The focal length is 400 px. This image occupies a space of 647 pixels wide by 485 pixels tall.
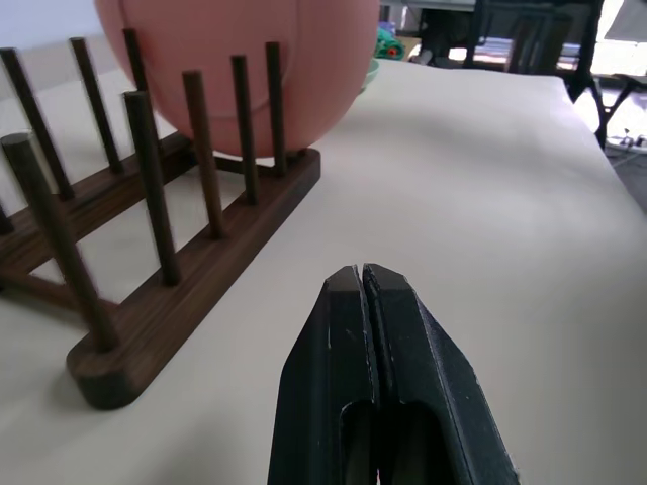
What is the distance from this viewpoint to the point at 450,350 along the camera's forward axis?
0.226ft

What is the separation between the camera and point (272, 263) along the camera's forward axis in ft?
0.718

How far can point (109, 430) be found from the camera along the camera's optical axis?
13.9cm

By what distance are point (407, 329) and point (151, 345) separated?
11.8cm

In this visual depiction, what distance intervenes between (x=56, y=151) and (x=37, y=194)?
0.137 m

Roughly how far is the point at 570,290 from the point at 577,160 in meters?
0.193

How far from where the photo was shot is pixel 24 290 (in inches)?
7.45

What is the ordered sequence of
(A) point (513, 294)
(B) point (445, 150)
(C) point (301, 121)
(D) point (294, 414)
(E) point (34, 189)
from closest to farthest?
(D) point (294, 414)
(E) point (34, 189)
(A) point (513, 294)
(C) point (301, 121)
(B) point (445, 150)

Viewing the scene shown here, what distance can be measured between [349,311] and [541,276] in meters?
0.181

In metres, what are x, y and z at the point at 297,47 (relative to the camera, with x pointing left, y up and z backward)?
(0.014, 0.109, -0.221)

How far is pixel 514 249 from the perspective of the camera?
23.4 centimetres

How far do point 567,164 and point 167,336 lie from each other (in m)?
0.341

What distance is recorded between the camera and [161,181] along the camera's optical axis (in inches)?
6.11

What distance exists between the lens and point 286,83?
23.5 cm

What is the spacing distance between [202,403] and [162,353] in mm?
27

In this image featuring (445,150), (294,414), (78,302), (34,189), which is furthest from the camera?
(445,150)

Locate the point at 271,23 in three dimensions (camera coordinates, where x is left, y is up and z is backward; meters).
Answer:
(0.028, 0.122, -0.218)

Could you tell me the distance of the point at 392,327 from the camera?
7.0 cm

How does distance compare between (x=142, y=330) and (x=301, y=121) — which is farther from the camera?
(x=301, y=121)

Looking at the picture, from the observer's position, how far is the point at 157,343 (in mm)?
156

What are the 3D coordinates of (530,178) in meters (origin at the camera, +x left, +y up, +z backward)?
(-0.164, 0.052, -0.312)

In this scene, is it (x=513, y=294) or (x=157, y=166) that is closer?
(x=157, y=166)
